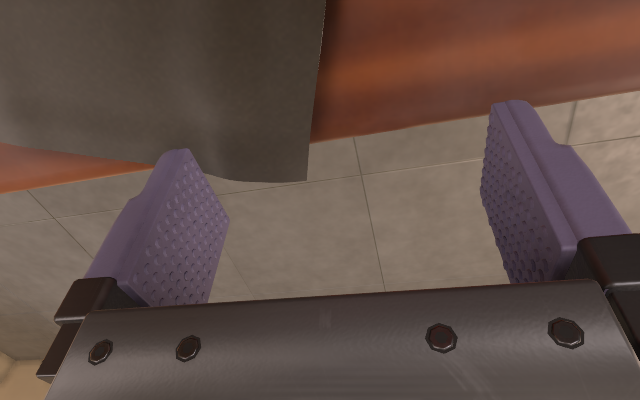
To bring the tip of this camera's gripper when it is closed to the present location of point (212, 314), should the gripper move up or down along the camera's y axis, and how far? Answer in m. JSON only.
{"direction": "down", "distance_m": 0.031}

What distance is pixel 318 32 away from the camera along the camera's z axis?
112 mm

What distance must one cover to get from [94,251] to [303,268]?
34.80 inches

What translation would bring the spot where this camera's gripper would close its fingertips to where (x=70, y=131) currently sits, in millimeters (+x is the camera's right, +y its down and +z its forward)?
(-100, -16, 11)

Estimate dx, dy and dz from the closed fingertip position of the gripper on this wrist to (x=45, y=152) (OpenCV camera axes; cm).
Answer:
(-12.0, -1.0, 2.5)

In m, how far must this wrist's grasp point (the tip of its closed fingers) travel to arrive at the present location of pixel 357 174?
1.106

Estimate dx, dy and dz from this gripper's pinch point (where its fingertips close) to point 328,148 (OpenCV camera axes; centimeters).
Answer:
(2.0, -14.9, 103.8)

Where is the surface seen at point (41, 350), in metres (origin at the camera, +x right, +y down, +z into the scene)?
(-1.684, 0.910, 2.295)

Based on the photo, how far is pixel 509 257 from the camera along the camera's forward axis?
0.107 metres

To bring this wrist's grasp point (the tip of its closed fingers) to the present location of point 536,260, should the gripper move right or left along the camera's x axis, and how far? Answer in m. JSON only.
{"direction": "right", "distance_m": 0.042}

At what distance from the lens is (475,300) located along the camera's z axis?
0.062m

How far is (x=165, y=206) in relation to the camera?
11.0 cm

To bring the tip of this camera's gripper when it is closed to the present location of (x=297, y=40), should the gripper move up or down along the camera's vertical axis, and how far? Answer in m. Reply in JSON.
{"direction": "up", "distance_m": 0.038}

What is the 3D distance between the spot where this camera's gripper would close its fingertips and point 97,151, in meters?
0.095

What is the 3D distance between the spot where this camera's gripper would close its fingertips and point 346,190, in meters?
1.150

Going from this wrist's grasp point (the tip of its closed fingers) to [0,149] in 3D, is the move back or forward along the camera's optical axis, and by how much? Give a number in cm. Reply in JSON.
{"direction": "forward", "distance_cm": 2.6}

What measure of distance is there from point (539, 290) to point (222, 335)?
0.054 m

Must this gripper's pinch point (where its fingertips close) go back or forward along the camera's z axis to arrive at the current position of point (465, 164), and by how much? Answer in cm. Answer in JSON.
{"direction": "forward", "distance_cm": 104.3}

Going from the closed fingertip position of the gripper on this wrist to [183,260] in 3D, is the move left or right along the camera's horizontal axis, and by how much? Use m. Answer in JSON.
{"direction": "left", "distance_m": 0.048}

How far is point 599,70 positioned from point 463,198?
1213mm
